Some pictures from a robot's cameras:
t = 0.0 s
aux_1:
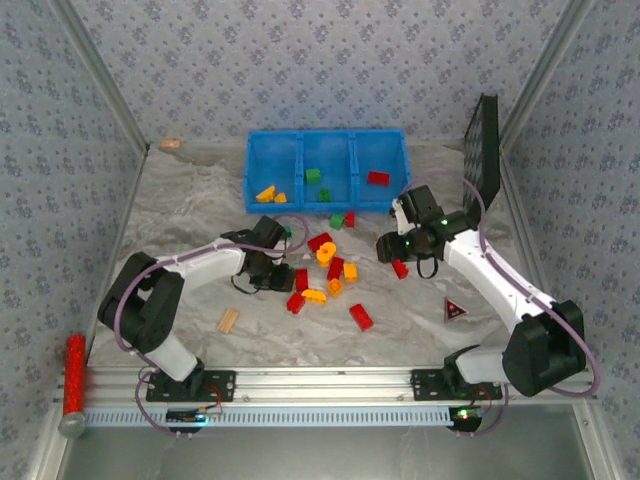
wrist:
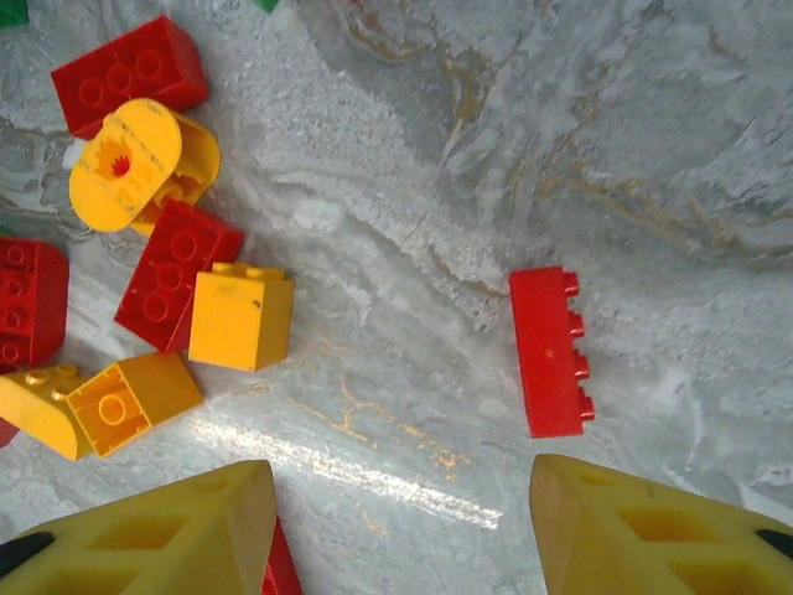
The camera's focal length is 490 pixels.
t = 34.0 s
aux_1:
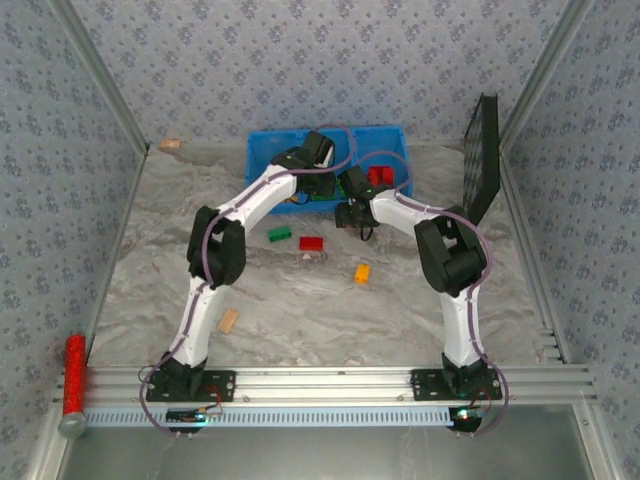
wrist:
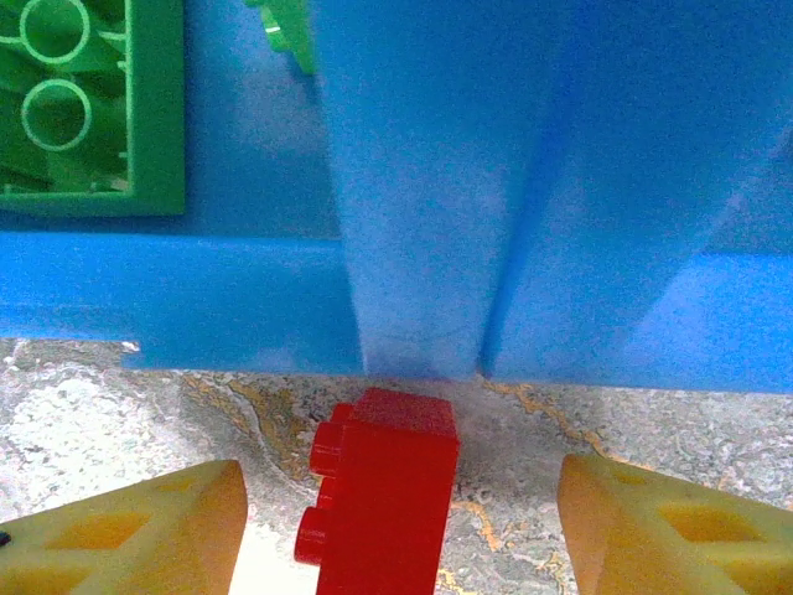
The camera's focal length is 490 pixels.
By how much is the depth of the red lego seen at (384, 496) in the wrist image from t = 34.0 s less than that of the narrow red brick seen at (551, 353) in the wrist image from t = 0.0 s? 3.9 inches
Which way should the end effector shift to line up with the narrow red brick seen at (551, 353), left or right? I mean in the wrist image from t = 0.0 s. right
